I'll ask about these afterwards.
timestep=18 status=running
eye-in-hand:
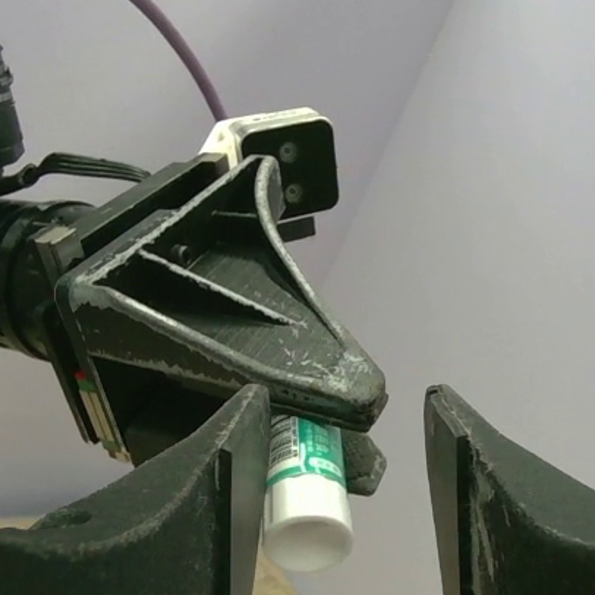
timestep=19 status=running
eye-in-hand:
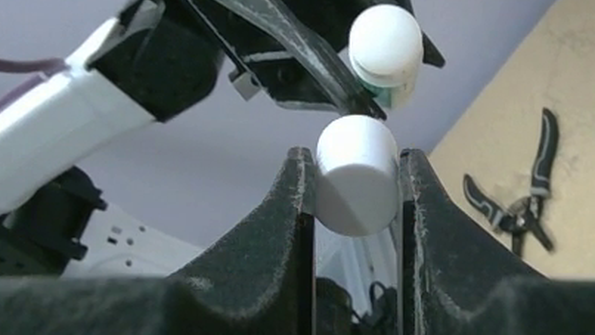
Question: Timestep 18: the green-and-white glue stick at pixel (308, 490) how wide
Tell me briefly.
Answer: 1.7 centimeters or so.

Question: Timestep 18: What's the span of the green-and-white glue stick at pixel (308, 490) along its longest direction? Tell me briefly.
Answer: I'd say 3.4 centimeters.

